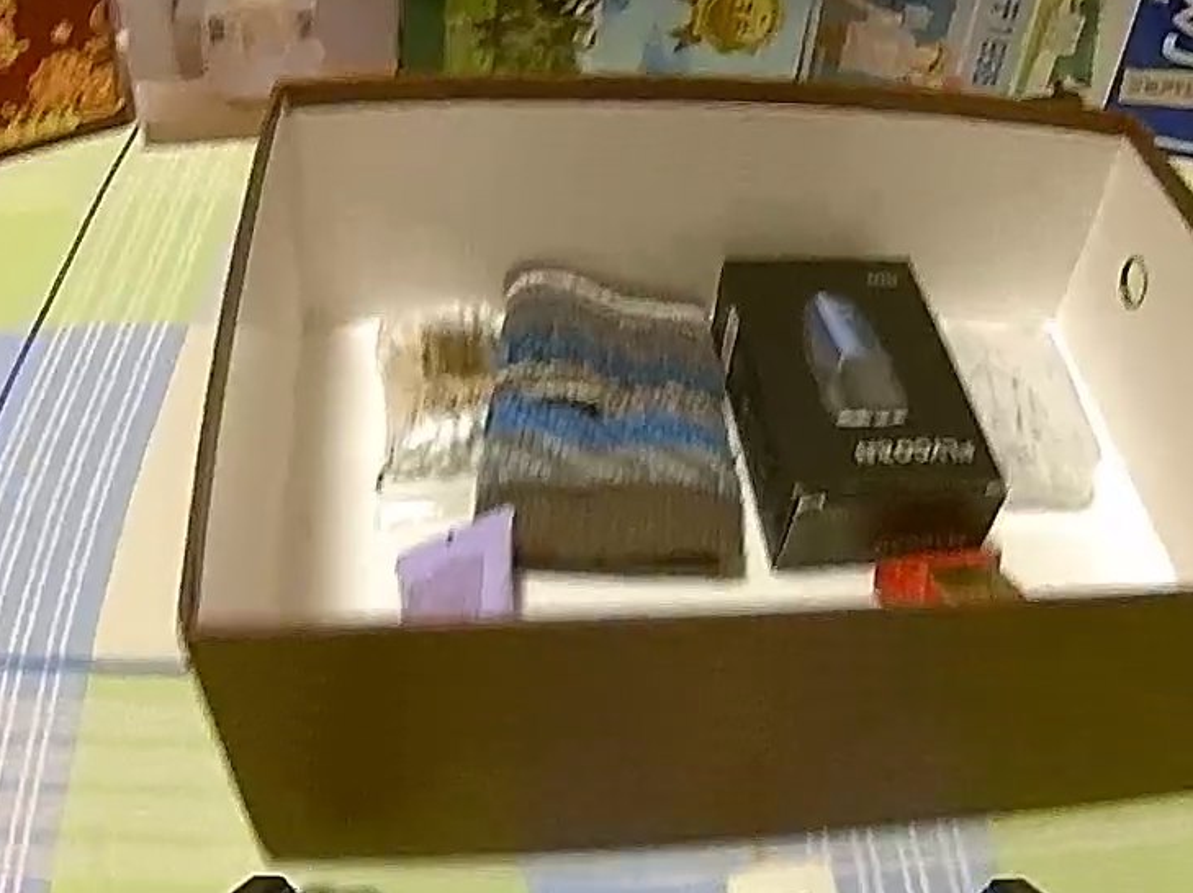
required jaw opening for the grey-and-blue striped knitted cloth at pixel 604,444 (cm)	8.7
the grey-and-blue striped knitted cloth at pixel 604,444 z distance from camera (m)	0.421
